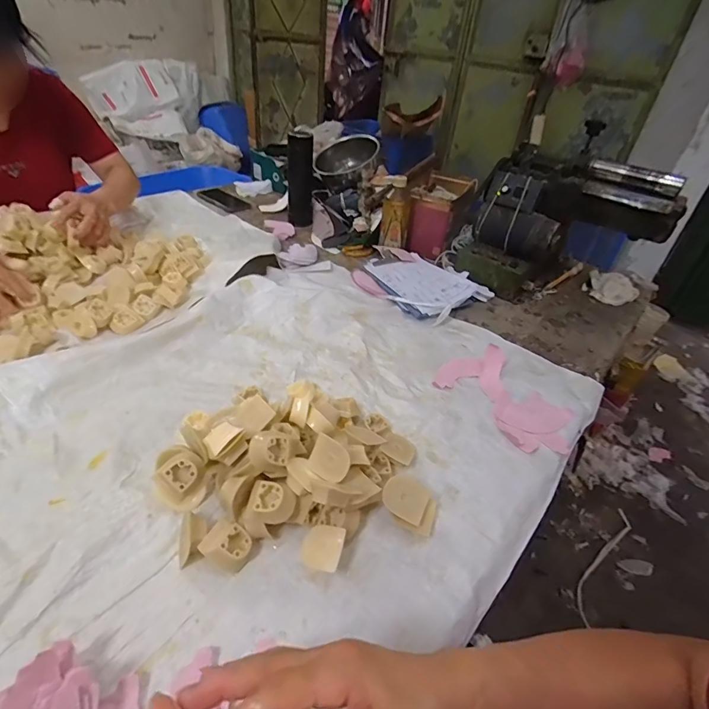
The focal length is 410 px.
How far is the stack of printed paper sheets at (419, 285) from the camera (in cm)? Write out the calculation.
Edges: (374, 258), (486, 302)
Physical span ≈ 25.9 cm
Span in the image = sqrt((486 - 374)^2 + (302 - 258)^2) = 120 px
Distance from the camera = focal length * physical span / span in the image = 410 * 25.9 / 120 = 88.5 cm
